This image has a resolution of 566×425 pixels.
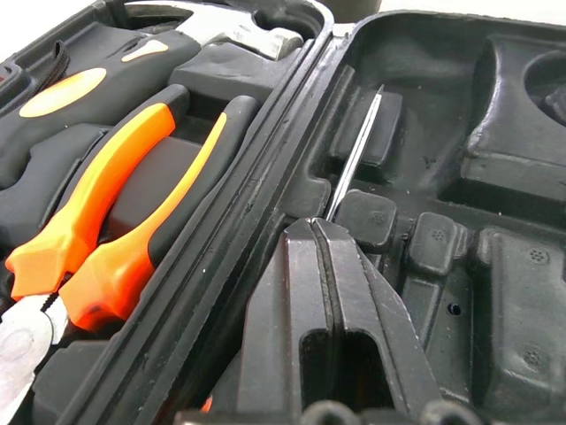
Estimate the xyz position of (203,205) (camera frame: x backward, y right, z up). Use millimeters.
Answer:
(-108, -24, 2)

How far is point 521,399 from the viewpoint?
0.080 m

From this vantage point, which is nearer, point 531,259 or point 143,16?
point 531,259

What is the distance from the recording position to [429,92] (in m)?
0.159

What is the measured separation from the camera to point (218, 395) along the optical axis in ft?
0.280

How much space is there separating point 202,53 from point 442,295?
0.142m

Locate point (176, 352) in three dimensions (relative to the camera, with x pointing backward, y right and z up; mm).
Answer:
(-84, -26, -34)

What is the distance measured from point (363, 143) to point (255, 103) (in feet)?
0.150

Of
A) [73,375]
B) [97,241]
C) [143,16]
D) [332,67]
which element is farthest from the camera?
[143,16]

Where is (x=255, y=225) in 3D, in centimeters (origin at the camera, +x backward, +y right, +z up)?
(-10.3, -0.8, -0.4)

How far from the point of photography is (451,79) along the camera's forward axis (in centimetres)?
16.0

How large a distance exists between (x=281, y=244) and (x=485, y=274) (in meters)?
0.059

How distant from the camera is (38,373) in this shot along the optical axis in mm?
89

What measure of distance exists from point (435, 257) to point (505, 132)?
0.196 feet

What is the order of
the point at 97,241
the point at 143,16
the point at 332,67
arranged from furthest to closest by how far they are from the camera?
the point at 143,16 > the point at 332,67 > the point at 97,241

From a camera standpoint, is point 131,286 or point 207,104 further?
point 207,104

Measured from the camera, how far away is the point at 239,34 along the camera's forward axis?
0.563ft

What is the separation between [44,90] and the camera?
0.143 metres

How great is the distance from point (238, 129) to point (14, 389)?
0.328 feet

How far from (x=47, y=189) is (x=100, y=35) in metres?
0.102

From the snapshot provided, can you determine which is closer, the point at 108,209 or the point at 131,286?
the point at 131,286

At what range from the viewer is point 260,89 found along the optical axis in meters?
0.142

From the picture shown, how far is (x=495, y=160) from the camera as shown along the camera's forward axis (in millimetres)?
118
